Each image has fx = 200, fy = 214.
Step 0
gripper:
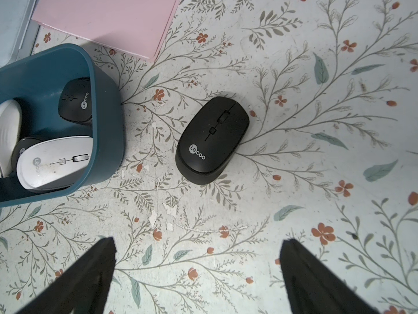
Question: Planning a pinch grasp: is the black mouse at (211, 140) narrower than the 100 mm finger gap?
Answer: Yes

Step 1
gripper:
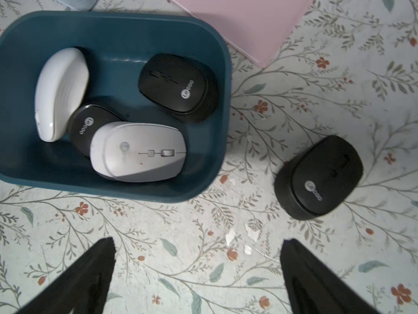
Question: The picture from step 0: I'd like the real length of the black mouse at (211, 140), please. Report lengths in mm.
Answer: Approximately 98 mm

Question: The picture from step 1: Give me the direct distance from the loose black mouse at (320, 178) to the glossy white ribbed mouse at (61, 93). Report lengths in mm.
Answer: Approximately 287 mm

